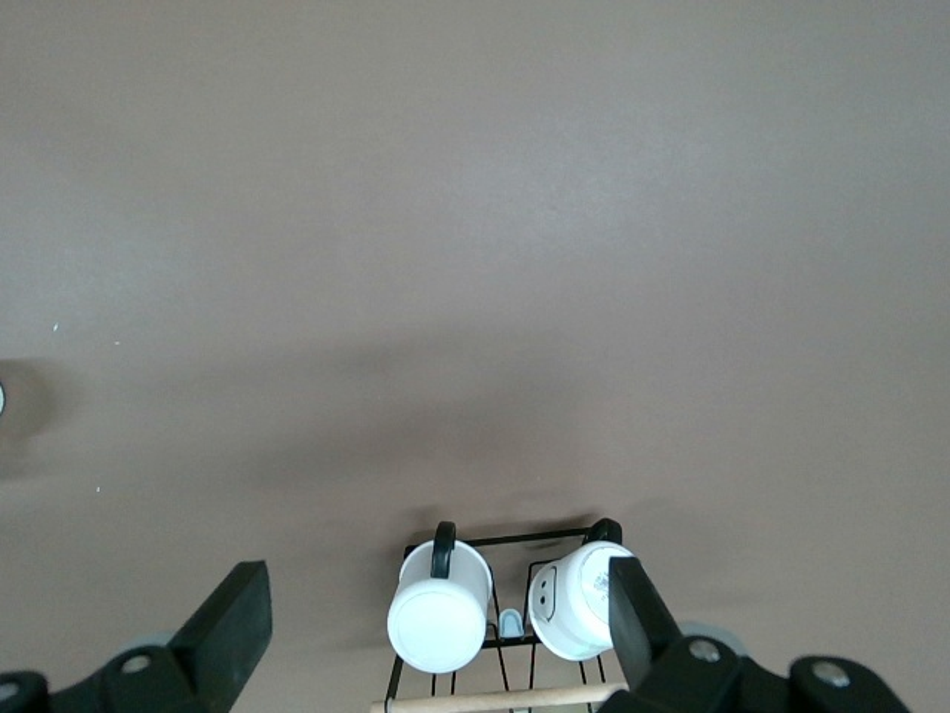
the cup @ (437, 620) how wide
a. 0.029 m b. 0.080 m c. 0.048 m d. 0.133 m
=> b
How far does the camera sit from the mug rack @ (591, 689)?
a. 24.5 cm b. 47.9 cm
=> b
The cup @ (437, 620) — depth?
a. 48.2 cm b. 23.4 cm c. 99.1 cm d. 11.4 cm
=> a
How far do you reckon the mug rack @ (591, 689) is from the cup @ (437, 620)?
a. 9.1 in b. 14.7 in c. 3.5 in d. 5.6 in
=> d
